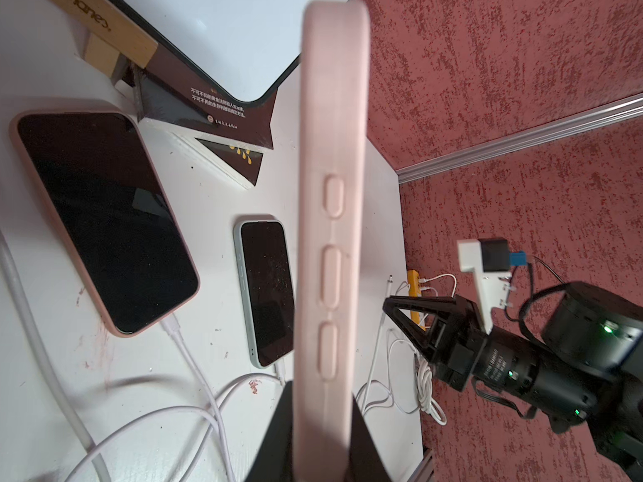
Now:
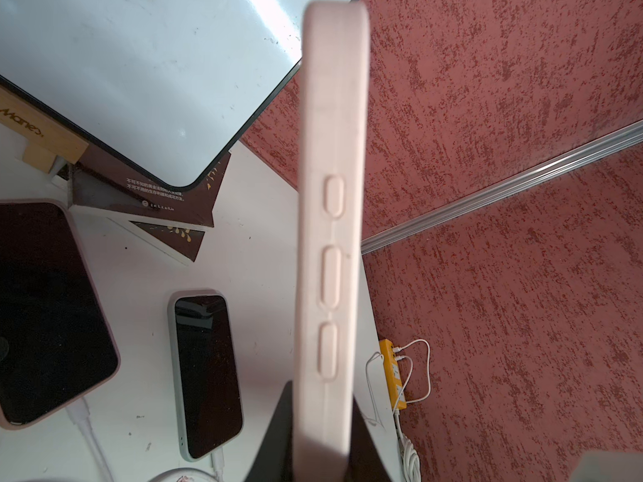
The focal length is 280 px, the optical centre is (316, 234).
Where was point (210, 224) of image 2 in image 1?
[270, 145]
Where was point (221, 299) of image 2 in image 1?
[280, 225]
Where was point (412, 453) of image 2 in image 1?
[426, 369]
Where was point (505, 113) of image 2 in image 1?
[616, 27]
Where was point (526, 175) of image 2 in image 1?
[608, 110]
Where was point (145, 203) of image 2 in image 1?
[210, 118]
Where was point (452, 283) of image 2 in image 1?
[492, 223]
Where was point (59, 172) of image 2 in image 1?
[124, 76]
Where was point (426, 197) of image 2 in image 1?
[483, 126]
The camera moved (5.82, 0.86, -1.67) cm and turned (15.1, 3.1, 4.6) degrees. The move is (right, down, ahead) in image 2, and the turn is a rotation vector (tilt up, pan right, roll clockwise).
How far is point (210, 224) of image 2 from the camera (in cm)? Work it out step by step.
Match in image 1: (270, 145)
Lens distortion: small
Corrected for the turn = (270, 145) rotated by (-15.1, -3.1, -4.6) degrees = (253, 225)
Shift in x = 253 − 210 = 43 px
Pixels from centre = 253 − 316 = -63 px
Depth = (focal length × move right − pixels from centre × move ahead) ÷ shift = (280 × 5.82 − (-63) × (-1.67)) ÷ 43 = (1629.6 − 105.21) ÷ 43 = 1524.39 ÷ 43 = 35.5 cm
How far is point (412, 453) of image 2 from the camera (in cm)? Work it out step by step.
Match in image 1: (426, 369)
Lens distortion: small, but non-square pixels can throw off triangulation
Estimated depth ≈ 62.8 cm
